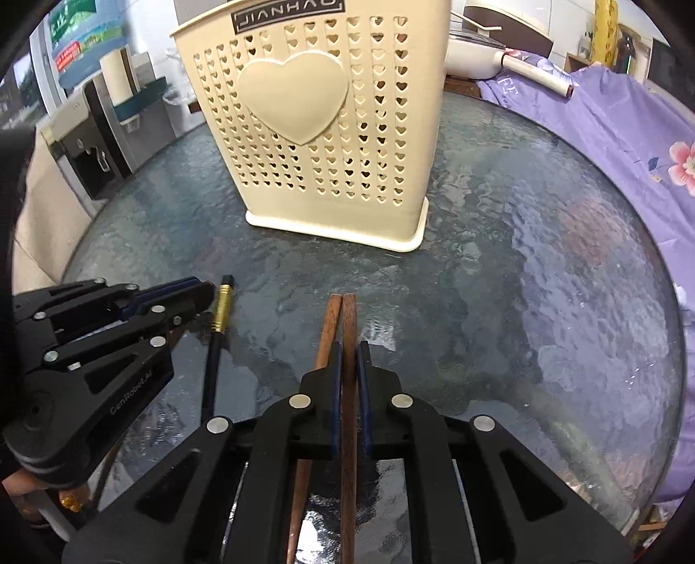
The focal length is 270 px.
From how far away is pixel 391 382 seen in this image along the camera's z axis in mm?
92

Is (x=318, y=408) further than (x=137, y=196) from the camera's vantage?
No

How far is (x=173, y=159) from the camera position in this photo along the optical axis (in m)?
0.309

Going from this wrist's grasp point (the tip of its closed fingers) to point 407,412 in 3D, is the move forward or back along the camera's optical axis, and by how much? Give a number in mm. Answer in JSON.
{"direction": "back", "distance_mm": 56}

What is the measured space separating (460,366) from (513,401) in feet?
0.121

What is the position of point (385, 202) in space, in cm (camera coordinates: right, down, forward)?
(2.1, -4.3, 14.2)

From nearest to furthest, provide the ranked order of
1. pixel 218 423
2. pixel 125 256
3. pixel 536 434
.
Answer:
pixel 218 423 < pixel 536 434 < pixel 125 256

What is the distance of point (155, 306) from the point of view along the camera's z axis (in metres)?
0.108

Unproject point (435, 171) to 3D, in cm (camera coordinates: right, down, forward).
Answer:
(8.1, -10.0, 22.3)

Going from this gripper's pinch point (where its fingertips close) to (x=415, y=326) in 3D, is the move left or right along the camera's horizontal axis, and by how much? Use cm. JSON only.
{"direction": "right", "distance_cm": 3.6}

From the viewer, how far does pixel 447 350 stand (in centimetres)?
13.0

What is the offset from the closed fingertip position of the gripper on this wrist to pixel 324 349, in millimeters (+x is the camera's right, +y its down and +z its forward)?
(-13, -1, 3)

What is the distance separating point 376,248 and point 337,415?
0.386 ft

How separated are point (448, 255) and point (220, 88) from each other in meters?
0.170

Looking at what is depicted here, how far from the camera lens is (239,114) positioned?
0.379ft

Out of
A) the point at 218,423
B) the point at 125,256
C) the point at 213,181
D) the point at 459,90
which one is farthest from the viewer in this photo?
the point at 459,90

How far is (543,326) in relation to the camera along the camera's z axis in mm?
131

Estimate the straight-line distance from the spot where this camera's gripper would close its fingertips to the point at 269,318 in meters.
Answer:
0.052

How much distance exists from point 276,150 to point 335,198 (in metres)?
0.044

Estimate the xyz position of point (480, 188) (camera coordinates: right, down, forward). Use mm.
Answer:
(118, -82, 207)

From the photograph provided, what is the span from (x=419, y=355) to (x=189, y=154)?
0.389 meters

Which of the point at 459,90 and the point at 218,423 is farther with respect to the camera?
the point at 459,90

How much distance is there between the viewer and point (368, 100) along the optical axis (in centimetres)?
9.5

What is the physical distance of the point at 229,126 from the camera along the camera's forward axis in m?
0.123

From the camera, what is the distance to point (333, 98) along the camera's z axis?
0.097 m

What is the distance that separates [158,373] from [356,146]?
13.2 centimetres
